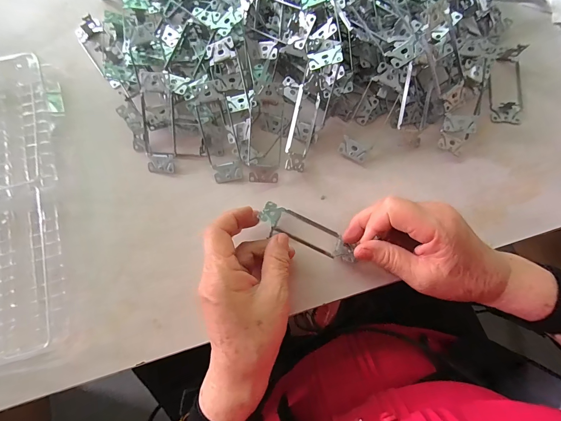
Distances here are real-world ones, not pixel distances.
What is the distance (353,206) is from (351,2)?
21.6cm

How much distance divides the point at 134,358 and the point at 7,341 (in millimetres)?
127

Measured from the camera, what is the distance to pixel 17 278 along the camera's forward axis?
32.6cm

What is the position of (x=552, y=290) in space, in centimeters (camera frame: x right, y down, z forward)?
(22.8, 6.7, 24.4)

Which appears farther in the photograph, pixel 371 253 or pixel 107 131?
pixel 107 131

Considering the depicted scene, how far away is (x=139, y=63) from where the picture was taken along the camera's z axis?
333 millimetres

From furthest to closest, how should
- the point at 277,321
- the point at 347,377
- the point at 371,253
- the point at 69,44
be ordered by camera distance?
the point at 69,44 → the point at 347,377 → the point at 371,253 → the point at 277,321

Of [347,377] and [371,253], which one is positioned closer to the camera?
[371,253]

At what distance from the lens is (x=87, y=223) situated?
33.6cm

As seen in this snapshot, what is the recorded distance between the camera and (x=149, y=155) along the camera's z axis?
34.3 centimetres

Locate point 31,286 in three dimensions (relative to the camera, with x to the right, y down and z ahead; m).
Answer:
(-0.269, 0.081, 0.331)

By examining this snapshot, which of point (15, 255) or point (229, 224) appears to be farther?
point (15, 255)

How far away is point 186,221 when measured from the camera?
0.34 m

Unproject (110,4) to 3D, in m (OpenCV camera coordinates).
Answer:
(-0.232, -0.282, 0.403)

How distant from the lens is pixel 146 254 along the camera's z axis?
32.9 cm

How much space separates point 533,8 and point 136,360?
0.63 m

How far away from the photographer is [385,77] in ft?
1.04

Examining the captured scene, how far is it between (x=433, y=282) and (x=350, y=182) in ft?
0.44

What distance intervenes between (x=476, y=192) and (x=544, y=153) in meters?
0.09

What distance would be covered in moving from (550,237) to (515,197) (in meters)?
0.66

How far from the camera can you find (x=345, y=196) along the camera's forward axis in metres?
0.33

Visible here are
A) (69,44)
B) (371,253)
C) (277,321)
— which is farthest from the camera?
(69,44)

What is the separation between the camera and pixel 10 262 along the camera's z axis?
12.95 inches
